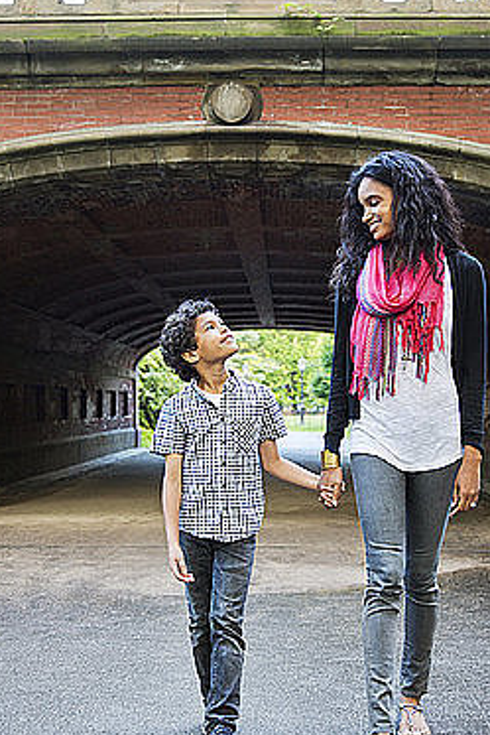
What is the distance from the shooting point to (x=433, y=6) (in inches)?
451

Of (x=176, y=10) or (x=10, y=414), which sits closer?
(x=176, y=10)

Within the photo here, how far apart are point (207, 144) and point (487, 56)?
9.72ft

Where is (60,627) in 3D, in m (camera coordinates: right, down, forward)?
(-1.12, 1.57, 6.76)

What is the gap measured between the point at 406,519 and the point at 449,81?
27.1ft

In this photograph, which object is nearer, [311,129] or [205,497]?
[205,497]

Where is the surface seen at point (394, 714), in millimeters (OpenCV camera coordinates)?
(526, 1219, 3902)

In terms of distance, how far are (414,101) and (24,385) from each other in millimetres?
11512

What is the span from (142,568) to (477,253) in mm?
7187

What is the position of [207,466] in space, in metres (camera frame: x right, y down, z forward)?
(-0.14, 0.37, 4.25)

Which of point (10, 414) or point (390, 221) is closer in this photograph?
point (390, 221)

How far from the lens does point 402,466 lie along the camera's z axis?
3954mm

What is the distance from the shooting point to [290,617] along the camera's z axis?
23.1 feet

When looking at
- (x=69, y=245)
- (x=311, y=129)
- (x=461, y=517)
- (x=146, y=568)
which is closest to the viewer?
(x=146, y=568)

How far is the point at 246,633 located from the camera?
21.3 feet

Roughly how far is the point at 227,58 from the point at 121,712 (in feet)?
26.9

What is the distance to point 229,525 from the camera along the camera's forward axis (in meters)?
4.18

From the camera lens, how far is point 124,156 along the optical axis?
11.8 meters

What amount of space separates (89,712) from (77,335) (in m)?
20.5

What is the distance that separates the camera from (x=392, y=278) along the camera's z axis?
4.10 meters

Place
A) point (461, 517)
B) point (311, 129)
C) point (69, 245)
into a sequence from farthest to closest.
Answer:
1. point (69, 245)
2. point (461, 517)
3. point (311, 129)

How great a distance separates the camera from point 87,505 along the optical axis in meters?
15.9

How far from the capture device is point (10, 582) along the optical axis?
28.4ft
